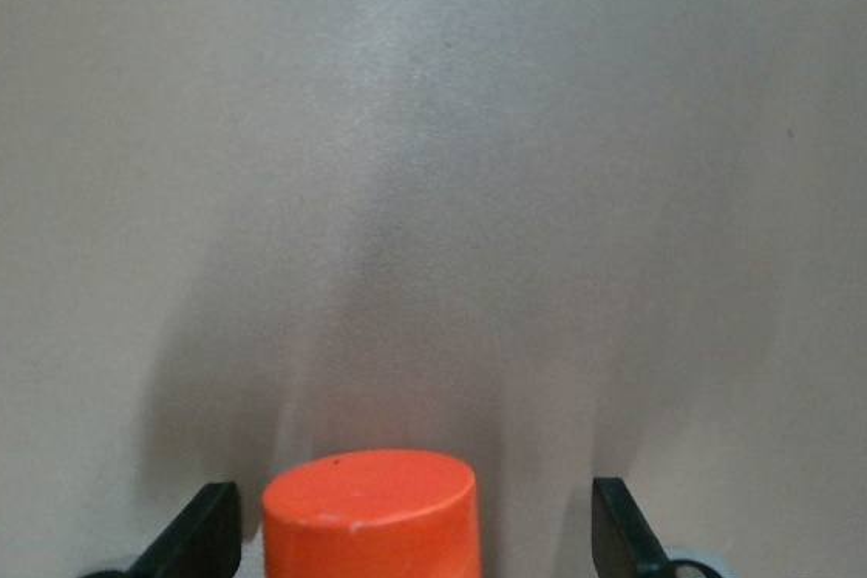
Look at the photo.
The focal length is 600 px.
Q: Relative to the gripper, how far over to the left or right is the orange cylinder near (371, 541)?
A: 0.6 cm to the left
